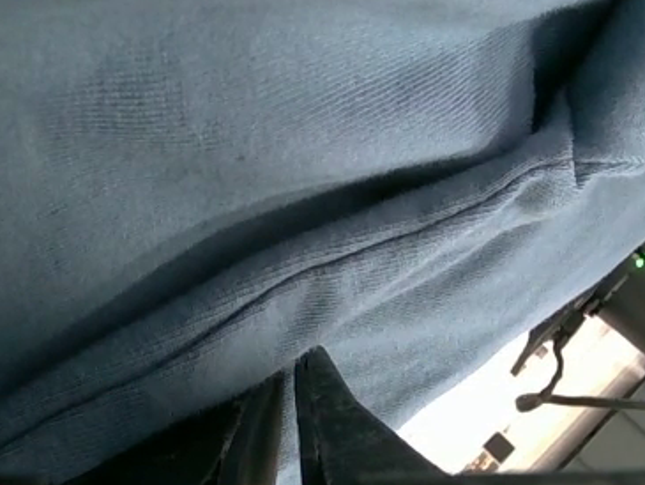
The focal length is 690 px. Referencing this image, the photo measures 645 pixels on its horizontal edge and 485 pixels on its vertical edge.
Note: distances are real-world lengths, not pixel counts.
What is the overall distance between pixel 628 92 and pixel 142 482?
89mm

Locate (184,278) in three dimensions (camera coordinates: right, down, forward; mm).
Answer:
(-17, 5, 86)

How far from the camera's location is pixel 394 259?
0.331 feet

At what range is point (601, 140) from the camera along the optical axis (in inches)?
4.26

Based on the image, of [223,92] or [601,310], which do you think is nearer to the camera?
[223,92]

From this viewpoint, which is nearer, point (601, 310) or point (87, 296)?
point (87, 296)

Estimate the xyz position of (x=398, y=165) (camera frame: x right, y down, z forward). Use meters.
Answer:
(0.010, -0.010, 0.094)

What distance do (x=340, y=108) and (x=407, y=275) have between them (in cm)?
3.4

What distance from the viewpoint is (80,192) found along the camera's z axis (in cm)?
6.9

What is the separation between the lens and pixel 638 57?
0.351ft

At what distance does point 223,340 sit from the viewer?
0.292 feet

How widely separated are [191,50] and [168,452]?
4.8cm

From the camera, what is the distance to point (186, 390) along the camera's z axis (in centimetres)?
9.0

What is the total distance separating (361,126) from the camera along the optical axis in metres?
0.084

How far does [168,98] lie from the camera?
6.8cm

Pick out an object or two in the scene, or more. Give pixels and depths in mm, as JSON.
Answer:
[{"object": "shirt", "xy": [177, 94], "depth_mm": 68}]

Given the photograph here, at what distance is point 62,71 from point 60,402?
1.56 inches

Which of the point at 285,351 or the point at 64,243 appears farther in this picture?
the point at 285,351
